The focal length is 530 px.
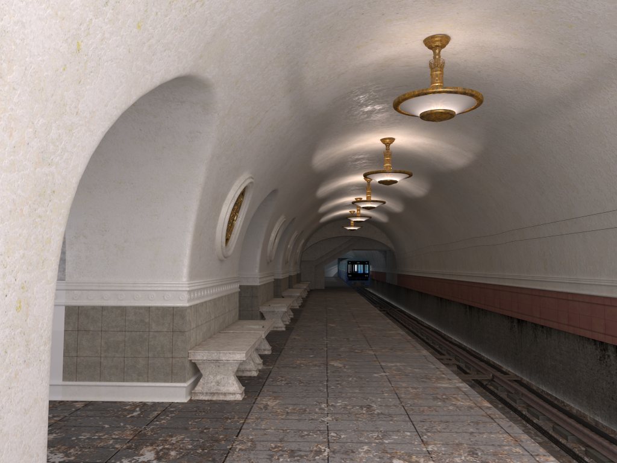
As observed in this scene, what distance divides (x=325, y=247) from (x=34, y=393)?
28424 mm

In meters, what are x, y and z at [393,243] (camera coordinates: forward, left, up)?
(29.59, -4.69, -0.68)

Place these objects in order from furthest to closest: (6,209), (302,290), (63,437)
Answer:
(302,290) > (63,437) > (6,209)

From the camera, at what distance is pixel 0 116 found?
2.17 meters

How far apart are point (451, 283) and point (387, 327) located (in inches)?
241

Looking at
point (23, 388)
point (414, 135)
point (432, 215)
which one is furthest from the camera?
point (432, 215)

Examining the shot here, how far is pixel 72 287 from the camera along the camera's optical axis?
5592 millimetres

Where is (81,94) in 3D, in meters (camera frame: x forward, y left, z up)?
(2.70, 1.15, 0.69)

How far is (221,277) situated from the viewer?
739 cm

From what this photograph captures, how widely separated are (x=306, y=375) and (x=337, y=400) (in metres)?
1.32

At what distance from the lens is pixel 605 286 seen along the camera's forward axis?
7867mm

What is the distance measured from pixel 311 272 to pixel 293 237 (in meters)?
13.0

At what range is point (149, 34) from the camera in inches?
120

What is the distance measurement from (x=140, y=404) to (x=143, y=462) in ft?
5.38

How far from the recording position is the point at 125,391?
5.52 m

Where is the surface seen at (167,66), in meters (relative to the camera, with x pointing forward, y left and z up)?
(3.44, 0.91, 1.07)

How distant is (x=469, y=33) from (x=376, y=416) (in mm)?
4217

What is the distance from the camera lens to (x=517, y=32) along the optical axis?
576 cm

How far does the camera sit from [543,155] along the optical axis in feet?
27.2

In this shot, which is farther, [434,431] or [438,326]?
[438,326]

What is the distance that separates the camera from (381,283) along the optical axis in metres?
40.7

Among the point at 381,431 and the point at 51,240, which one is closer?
the point at 51,240

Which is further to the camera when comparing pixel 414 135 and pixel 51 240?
pixel 414 135
